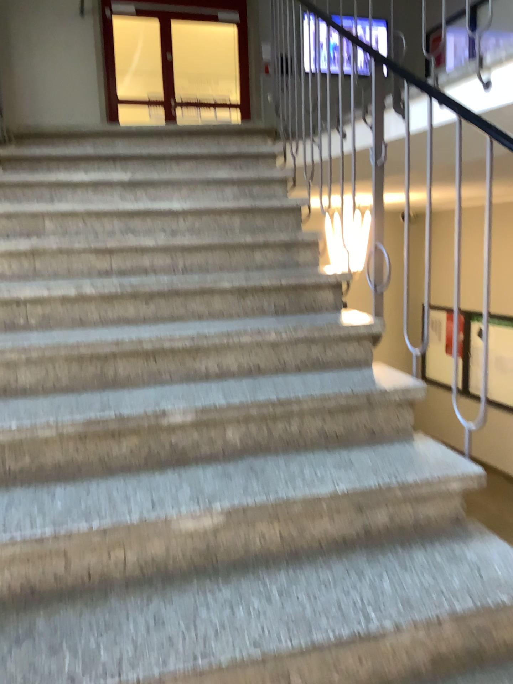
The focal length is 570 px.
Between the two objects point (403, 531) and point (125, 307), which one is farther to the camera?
point (125, 307)

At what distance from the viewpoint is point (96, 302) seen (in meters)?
2.17

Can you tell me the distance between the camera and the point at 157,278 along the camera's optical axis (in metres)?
2.20

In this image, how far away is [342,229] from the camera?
2328 mm

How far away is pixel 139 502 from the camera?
140 cm

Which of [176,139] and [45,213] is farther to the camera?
[176,139]

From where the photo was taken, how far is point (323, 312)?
2.23 meters

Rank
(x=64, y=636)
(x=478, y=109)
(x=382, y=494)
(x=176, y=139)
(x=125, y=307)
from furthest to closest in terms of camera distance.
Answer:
(x=176, y=139) → (x=478, y=109) → (x=125, y=307) → (x=382, y=494) → (x=64, y=636)

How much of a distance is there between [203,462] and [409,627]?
0.71m

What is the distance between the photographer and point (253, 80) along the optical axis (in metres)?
3.83

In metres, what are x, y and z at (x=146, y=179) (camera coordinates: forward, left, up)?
(3.01, 0.57, 0.82)

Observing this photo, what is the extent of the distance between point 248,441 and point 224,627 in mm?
619

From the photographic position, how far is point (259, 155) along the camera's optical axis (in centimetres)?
328

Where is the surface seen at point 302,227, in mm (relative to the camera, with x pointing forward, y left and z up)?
(2607, -212, 489)

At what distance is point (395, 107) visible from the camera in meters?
2.87

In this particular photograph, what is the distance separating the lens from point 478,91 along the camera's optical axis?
2.44 meters

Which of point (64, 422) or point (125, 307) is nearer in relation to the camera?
point (64, 422)

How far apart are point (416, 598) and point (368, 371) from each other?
0.82 meters

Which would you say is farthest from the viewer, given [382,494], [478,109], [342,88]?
[342,88]

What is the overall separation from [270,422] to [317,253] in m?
0.94

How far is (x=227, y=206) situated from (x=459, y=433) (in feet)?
5.42

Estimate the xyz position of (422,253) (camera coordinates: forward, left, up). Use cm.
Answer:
(180, -52, 25)

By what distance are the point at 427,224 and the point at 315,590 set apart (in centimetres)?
111
